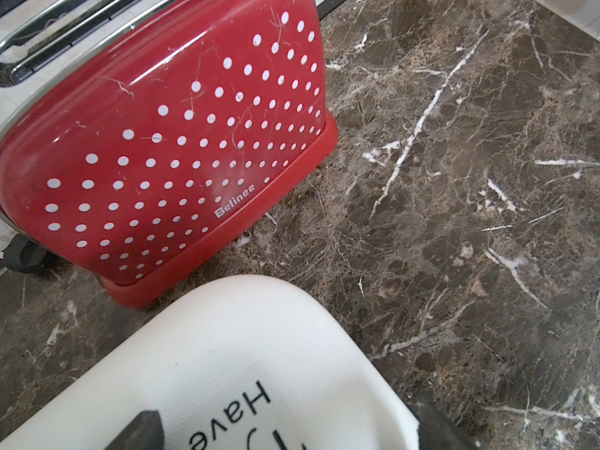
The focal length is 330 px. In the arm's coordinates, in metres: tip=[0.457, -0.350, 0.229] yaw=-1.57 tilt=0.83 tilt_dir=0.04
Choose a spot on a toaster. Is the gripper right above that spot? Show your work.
Toaster: at (132, 73)
Where the gripper would land: (302, 391)
Gap right in the picture ≈ -0.084 m
Gap up in the picture ≈ 0.155 m
Picture right, in the arm's axes = (cos(yaw), sin(yaw)) = (cos(-1.57), sin(-1.57)) = (0.001, -1.000)
Picture up, in the arm's axes = (-sin(yaw), cos(yaw)) = (1.000, 0.001)
Move = gap right * picture right + gap up * picture up = -0.084 * (0.001, -1.000) + 0.155 * (1.000, 0.001) = (0.155, 0.084) m
Goal = tip + move = (0.457, -0.350) + (0.155, 0.084) = (0.612, -0.266) m
Distance to move = sqrt(0.155^2 + 0.084^2) = 0.176 m
Lined up (within 0.02 m)? 0.176 >= 0.02, so no
